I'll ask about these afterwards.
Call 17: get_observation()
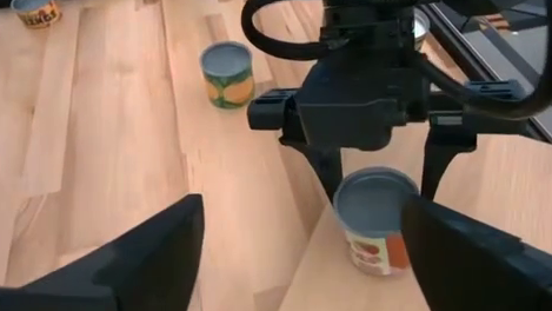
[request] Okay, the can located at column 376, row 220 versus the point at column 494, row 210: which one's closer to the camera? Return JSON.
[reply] {"result": "can located at column 376, row 220"}
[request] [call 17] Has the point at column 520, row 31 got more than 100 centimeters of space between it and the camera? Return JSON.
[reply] {"result": true}
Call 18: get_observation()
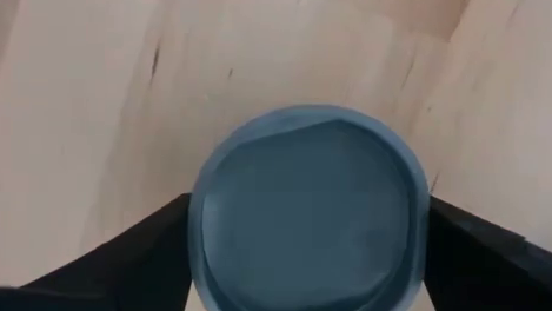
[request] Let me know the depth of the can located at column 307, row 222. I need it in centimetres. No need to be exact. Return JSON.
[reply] {"result_cm": 10}
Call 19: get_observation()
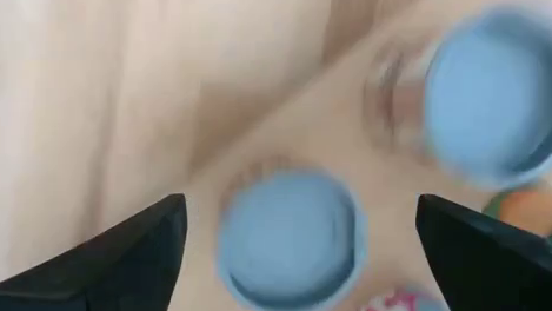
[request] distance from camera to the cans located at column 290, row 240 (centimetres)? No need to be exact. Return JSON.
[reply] {"result_cm": 17}
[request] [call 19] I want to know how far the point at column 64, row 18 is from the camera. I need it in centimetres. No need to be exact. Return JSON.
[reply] {"result_cm": 20}
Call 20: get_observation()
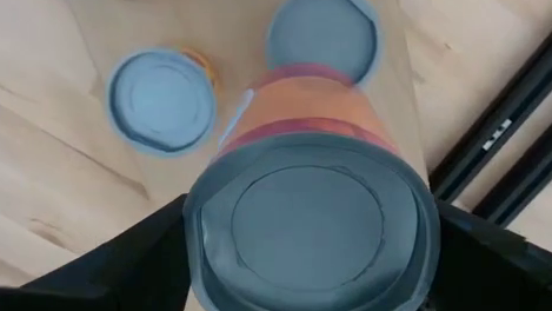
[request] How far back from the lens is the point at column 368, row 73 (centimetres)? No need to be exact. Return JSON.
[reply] {"result_cm": 22}
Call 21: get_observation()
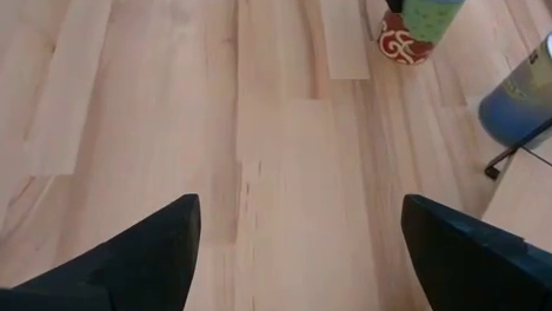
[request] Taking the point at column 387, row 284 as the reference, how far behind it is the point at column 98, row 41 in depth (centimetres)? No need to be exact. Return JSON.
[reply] {"result_cm": 8}
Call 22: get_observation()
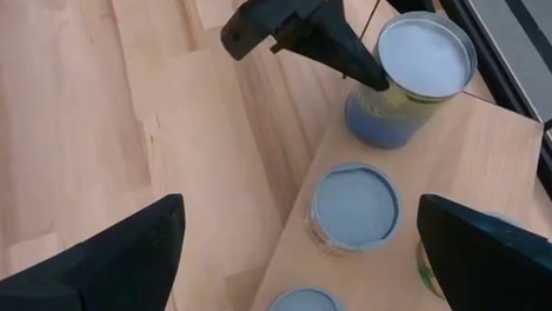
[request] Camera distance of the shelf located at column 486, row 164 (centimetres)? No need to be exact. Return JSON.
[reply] {"result_cm": 37}
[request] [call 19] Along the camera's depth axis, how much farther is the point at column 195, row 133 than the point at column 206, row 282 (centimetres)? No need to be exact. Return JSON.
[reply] {"result_cm": 3}
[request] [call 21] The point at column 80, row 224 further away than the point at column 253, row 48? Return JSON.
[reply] {"result": false}
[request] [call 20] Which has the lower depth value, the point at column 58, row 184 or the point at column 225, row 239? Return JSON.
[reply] {"result": "point at column 225, row 239"}
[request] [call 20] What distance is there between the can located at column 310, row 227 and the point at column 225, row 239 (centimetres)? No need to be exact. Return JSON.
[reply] {"result_cm": 2}
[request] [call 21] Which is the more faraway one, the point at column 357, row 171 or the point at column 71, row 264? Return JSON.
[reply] {"result": "point at column 357, row 171"}
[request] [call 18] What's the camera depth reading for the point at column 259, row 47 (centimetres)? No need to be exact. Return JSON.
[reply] {"result_cm": 12}
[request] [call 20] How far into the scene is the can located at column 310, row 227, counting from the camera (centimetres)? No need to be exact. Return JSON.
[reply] {"result_cm": 9}
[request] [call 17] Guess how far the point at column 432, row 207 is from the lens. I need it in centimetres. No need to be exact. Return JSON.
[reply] {"result_cm": 10}
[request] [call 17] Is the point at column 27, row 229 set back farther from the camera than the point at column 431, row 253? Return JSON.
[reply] {"result": true}
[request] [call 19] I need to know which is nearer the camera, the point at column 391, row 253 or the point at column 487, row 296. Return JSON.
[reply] {"result": "point at column 487, row 296"}
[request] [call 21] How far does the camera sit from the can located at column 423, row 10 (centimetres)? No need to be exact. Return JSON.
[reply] {"result_cm": 34}
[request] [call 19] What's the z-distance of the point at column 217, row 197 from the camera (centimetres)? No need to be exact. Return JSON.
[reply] {"result_cm": 19}
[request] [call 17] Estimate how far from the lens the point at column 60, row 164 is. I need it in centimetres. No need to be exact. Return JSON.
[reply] {"result_cm": 45}
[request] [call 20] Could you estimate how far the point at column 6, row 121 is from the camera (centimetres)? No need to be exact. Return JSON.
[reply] {"result_cm": 30}
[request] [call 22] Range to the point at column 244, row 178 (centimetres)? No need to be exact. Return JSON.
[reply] {"result_cm": 38}
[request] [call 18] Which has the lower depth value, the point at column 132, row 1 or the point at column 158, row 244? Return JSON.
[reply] {"result": "point at column 158, row 244"}
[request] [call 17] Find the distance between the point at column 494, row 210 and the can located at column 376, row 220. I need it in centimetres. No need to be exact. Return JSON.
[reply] {"result_cm": 14}
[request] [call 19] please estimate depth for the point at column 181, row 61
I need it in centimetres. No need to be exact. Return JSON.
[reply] {"result_cm": 22}
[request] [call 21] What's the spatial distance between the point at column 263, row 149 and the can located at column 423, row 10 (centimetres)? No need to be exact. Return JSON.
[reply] {"result_cm": 19}
